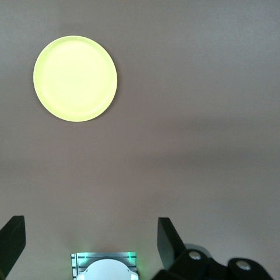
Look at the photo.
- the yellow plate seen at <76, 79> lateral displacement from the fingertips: 2.3 inches left
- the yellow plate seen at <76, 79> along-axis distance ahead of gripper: 14.4 inches
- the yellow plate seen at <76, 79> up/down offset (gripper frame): 6.2 inches up
